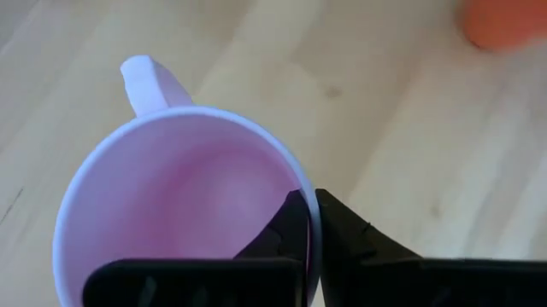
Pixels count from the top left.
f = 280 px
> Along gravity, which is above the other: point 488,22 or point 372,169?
point 488,22
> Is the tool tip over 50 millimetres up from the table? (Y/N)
Y
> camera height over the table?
about 215 millimetres
